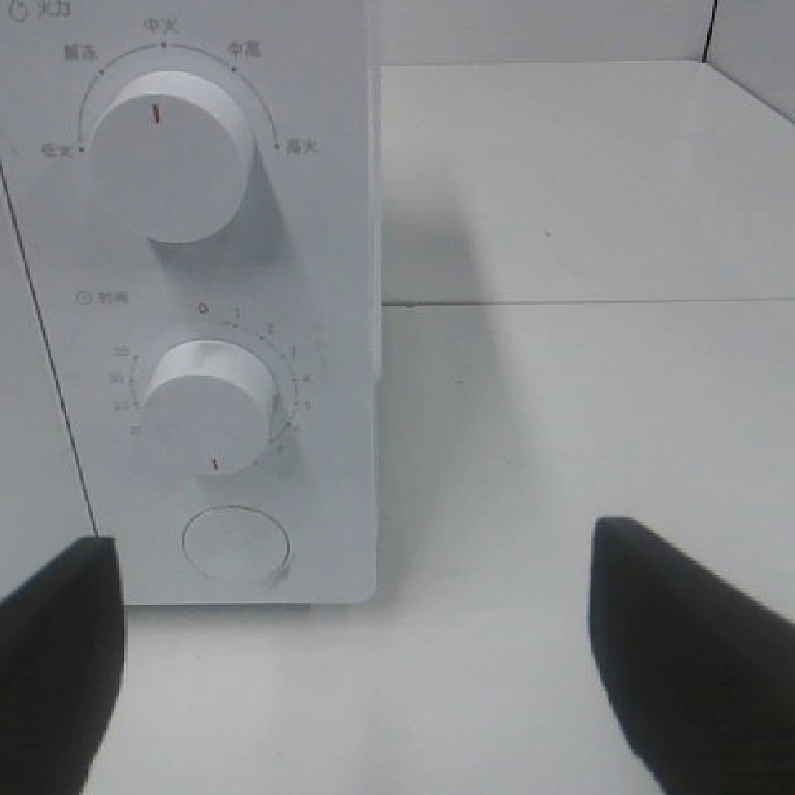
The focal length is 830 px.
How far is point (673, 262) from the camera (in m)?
0.55
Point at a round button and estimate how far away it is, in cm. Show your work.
Pixel: (232, 544)
Endpoints: (182, 537), (289, 550)
Apparent size = √((289 - 182)² + (550 - 537)²) = 108 px
True size ≈ 3.6 cm
Distance = focal length × true size / apparent size = 830 × 3.6 / 108 = 27.7 cm
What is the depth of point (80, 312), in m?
0.23
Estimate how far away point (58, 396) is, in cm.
24.7
